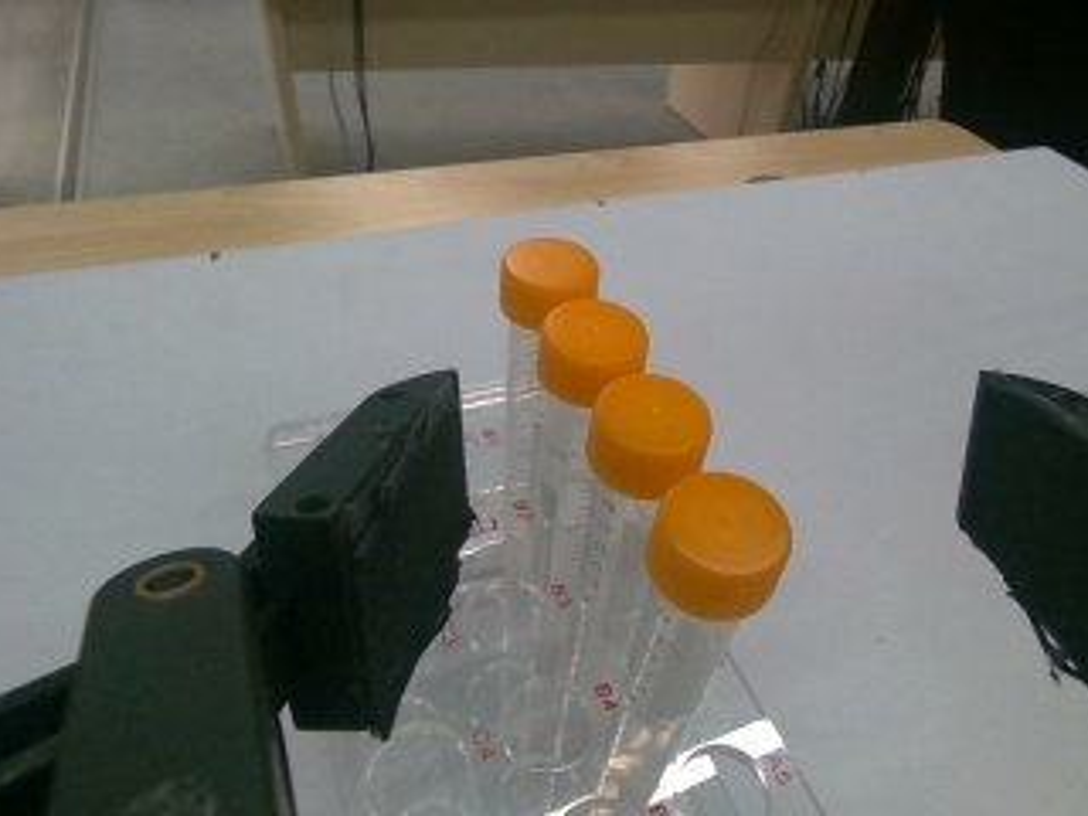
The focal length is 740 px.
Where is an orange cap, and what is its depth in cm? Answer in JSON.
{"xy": [715, 555], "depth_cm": 10.6}
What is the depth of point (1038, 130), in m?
1.244
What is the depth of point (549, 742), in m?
0.136
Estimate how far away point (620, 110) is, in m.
2.283
